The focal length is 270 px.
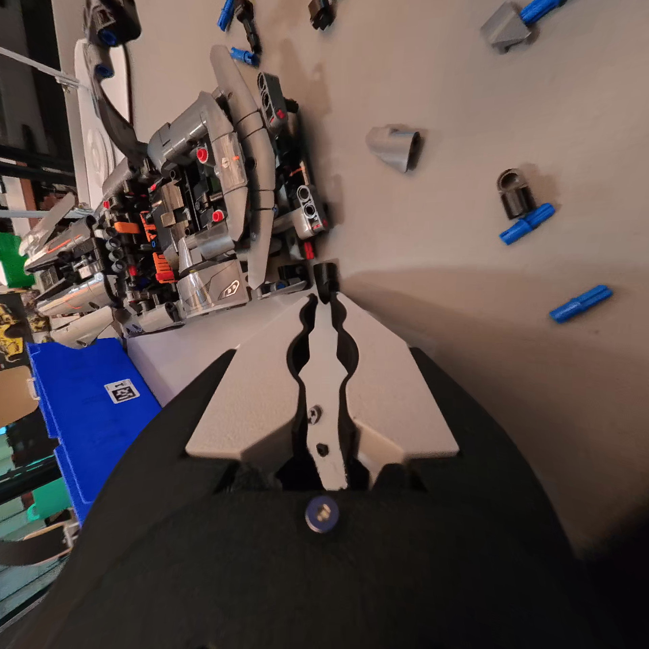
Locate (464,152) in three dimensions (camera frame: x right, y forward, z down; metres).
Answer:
(0.053, 0.102, -0.064)

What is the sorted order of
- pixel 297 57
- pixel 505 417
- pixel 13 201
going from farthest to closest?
pixel 13 201 > pixel 297 57 > pixel 505 417

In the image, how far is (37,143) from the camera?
84.2cm

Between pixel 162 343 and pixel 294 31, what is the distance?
321mm

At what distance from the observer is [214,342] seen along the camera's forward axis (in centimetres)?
25.1

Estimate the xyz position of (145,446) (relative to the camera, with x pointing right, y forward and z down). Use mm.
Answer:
(-42, 64, 29)

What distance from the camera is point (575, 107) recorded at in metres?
0.082

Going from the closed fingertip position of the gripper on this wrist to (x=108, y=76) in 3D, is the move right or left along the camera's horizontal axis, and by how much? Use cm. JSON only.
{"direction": "left", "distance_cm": 9.4}

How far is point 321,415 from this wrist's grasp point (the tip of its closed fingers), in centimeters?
8.0

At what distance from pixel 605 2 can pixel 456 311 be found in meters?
0.094

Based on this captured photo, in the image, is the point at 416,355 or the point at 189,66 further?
the point at 189,66

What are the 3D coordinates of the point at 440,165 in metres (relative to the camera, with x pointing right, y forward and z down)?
(0.046, 0.108, -0.063)

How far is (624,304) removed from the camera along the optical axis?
0.083 metres

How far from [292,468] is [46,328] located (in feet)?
6.313

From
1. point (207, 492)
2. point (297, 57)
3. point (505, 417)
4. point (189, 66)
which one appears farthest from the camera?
point (189, 66)

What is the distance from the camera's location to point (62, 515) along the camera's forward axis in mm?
2656

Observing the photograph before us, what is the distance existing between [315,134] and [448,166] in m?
0.073

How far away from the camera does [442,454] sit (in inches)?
2.47

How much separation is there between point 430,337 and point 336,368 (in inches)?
2.37

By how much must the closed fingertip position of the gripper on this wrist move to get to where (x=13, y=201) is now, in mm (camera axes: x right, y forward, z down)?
(-1522, 1182, -584)

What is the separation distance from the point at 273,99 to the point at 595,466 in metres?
0.191

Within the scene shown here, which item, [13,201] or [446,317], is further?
[13,201]

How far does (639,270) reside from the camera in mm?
80

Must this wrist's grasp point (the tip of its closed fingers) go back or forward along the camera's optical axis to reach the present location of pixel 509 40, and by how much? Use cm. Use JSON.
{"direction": "back", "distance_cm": 6.7}

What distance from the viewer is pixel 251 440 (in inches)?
2.57

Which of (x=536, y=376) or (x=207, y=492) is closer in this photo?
(x=207, y=492)

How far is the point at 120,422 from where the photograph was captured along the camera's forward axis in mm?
339
